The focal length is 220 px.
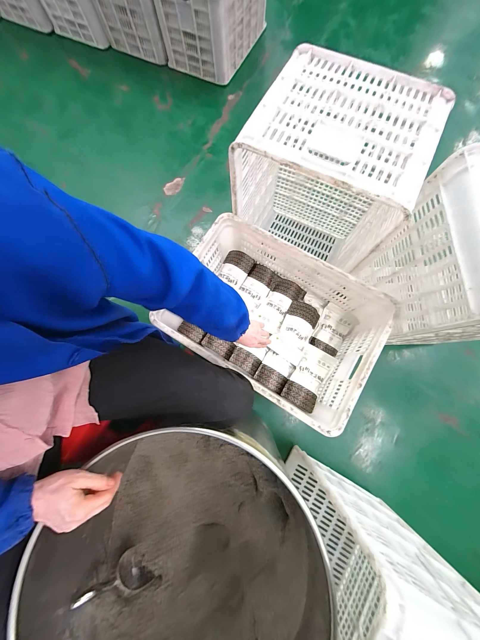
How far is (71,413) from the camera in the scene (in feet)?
1.294

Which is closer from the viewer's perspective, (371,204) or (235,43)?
(371,204)

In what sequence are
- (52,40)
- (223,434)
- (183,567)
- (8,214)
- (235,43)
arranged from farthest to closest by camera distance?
(52,40), (235,43), (183,567), (223,434), (8,214)

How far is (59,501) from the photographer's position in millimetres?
348

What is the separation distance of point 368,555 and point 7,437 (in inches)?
22.61

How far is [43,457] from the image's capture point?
40.0cm

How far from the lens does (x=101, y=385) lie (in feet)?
1.334

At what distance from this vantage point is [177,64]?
1.338m

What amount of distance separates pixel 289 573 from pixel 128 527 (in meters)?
0.434

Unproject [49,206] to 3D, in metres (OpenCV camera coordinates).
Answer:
(-0.143, -0.085, 0.166)

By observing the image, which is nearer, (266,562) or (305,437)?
(266,562)

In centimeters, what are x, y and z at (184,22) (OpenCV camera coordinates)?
(-28.1, -151.6, 112.3)

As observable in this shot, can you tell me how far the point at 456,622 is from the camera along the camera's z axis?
0.321m

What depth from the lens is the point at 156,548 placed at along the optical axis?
1.888 ft

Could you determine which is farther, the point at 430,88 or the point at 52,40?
the point at 52,40

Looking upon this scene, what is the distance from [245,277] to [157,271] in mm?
590

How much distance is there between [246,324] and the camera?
1.814 feet

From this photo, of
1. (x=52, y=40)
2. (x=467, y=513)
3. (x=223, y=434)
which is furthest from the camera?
(x=52, y=40)

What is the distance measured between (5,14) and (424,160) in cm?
271.2

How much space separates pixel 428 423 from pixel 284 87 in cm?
123.2

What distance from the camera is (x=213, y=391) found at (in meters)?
0.444

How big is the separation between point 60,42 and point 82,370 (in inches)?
90.17

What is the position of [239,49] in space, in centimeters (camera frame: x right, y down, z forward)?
(-0.3, -161.3, 131.5)
